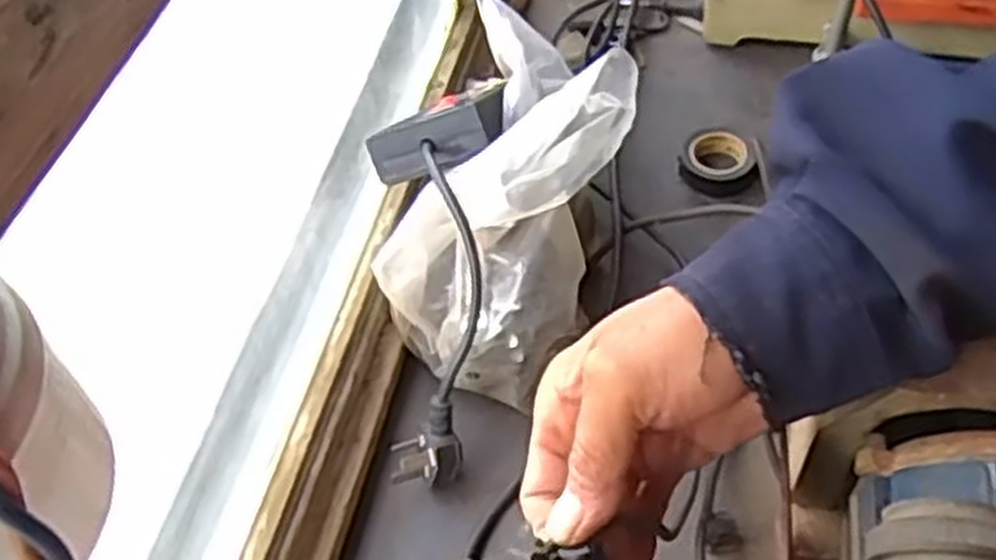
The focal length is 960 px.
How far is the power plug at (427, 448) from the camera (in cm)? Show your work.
Edges: (434, 396), (434, 487)
Actual size ≈ 4.6 cm
Size in the image = 487 - 396 = 91 px
Distance = focal length · actual size / size in the image = 960 · 4.6 / 91 = 48.5 cm
